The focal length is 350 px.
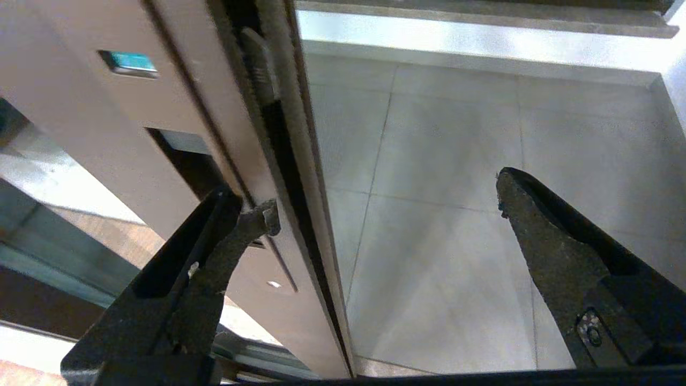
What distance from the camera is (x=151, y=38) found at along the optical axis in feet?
0.451

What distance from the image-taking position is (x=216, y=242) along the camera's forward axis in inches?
6.82

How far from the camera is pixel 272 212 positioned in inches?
8.72

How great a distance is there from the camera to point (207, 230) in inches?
6.67

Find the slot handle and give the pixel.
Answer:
(185, 160)

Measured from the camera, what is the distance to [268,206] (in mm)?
221
